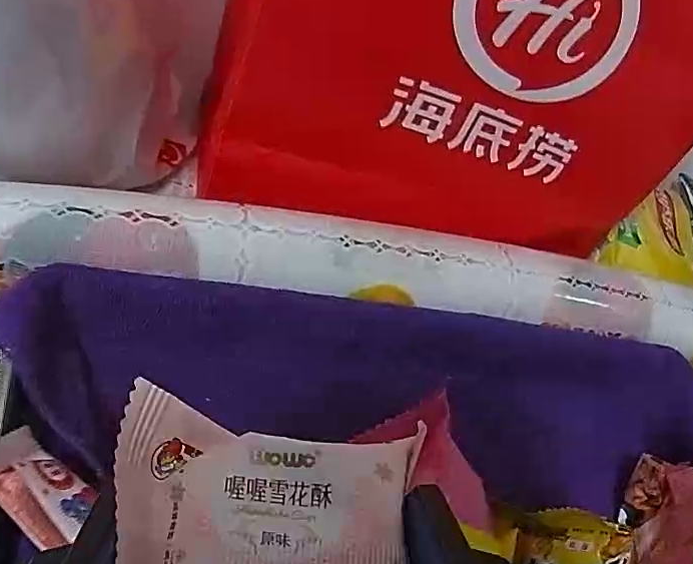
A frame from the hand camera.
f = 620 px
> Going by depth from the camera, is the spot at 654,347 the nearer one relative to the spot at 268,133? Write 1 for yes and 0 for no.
0
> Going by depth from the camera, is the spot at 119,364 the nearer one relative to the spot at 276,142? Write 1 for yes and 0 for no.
1
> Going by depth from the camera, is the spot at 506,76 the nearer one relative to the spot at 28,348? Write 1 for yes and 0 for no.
0
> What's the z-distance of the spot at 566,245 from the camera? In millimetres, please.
327
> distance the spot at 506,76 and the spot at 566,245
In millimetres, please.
115
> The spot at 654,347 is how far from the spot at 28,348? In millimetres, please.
305
